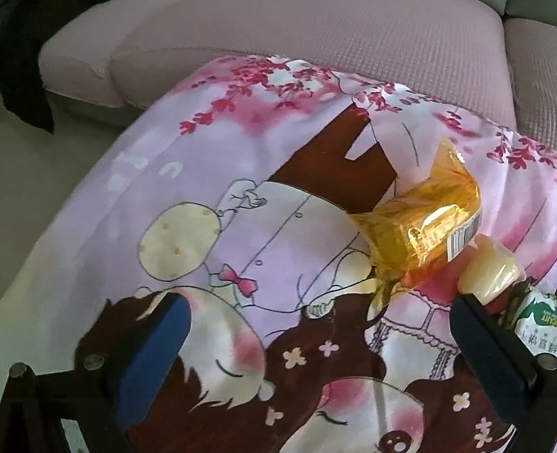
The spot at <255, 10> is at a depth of 45 centimeters.
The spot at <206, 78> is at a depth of 33 centimeters.
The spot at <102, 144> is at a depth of 92 centimeters.
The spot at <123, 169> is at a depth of 26 centimeters.
